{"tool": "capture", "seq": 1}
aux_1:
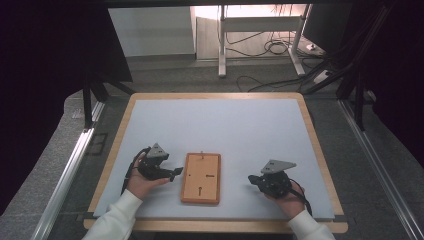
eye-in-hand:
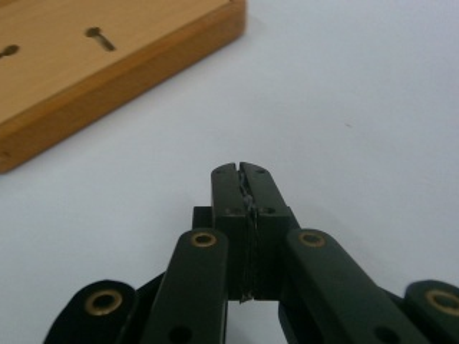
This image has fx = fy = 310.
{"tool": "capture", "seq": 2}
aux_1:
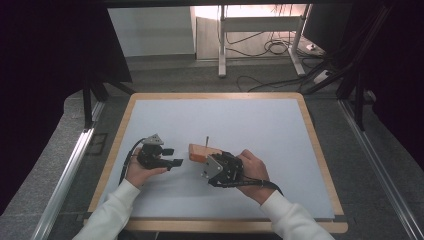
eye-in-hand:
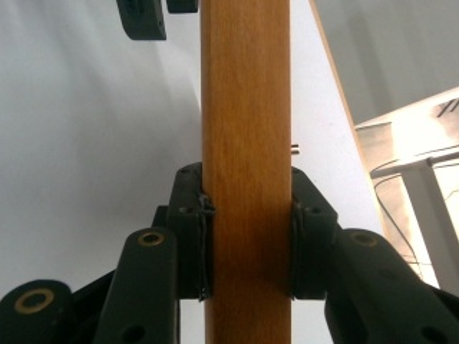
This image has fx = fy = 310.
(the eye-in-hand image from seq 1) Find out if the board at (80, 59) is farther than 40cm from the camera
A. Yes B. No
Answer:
B
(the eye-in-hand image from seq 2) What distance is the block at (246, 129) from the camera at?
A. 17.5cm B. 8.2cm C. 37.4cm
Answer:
B
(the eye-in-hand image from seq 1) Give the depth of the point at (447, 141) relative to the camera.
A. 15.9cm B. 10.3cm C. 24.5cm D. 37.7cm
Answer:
A
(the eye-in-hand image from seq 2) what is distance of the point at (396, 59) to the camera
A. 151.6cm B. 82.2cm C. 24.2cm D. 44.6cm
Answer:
A
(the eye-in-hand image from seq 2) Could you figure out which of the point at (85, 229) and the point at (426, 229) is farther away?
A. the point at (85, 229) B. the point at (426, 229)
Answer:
B
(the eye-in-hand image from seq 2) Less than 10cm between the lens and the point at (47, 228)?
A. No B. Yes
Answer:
A
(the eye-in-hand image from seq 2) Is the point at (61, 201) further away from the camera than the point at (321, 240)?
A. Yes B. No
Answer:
A
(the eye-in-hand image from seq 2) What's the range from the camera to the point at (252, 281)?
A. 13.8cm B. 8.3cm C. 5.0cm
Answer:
B
